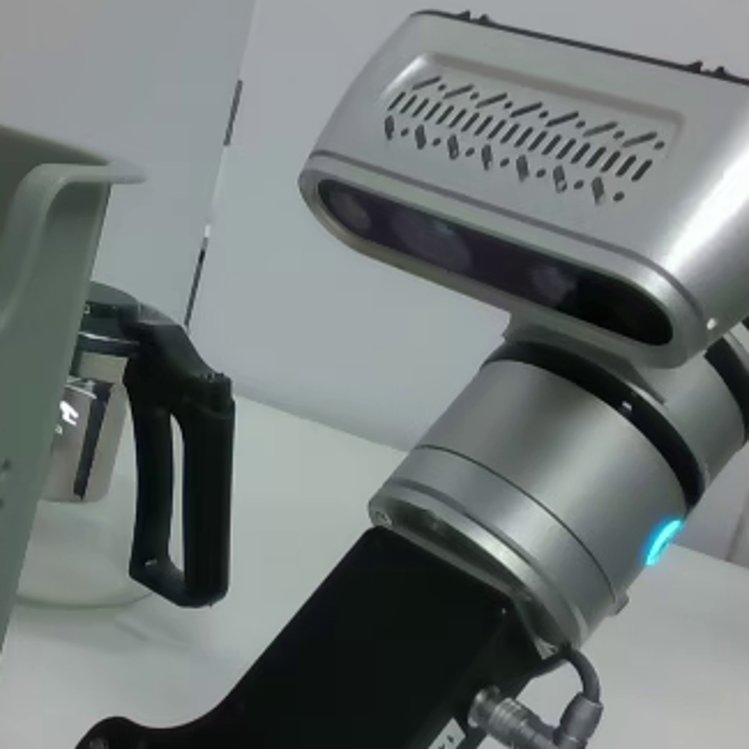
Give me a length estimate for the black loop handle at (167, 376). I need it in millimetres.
109 millimetres
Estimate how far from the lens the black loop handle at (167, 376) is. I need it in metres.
0.534 metres
